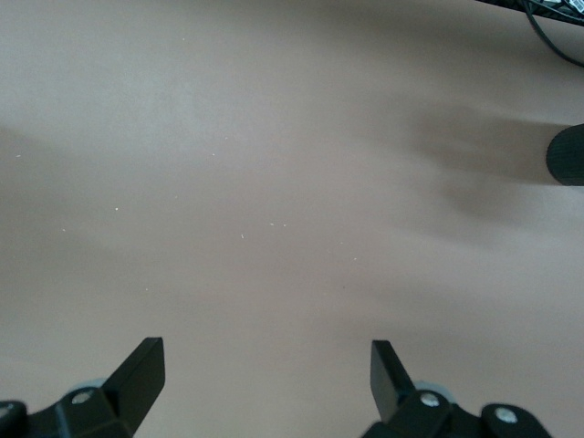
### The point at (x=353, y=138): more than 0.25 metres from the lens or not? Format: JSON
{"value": true}

